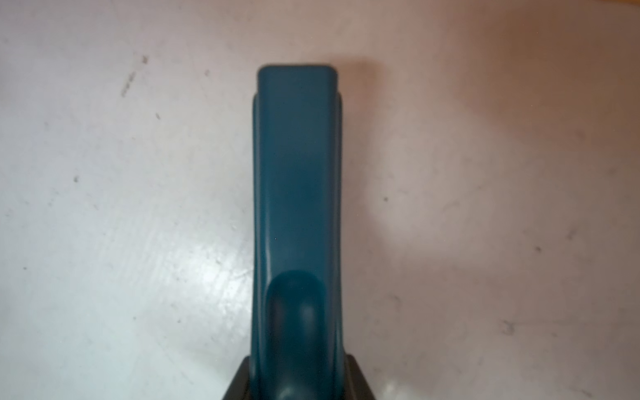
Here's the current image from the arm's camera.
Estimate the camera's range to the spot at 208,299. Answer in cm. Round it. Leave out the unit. 11
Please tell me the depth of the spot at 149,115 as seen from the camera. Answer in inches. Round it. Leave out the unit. 4
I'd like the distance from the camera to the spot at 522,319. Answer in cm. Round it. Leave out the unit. 10
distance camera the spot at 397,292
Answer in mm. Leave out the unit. 104
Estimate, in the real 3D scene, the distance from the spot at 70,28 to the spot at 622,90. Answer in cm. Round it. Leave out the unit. 20
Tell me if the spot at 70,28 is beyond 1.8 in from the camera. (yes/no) yes
